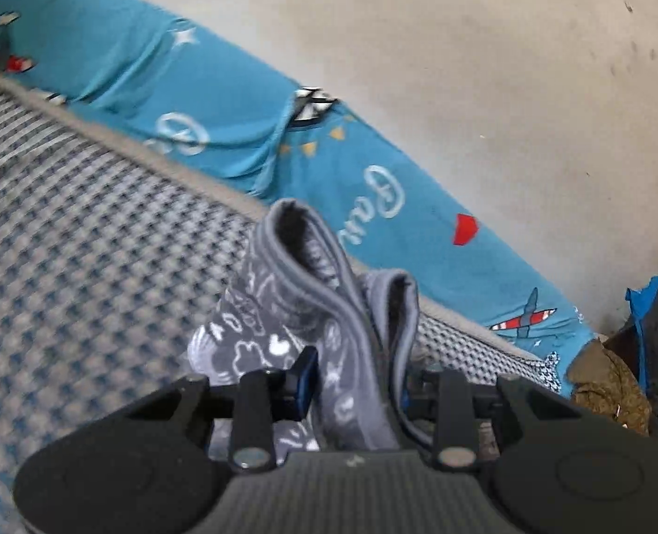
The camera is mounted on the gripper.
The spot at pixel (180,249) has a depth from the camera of 351 millimetres.
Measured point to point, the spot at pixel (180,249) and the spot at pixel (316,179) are 215 millimetres apart.
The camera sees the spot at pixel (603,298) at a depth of 889 millimetres.
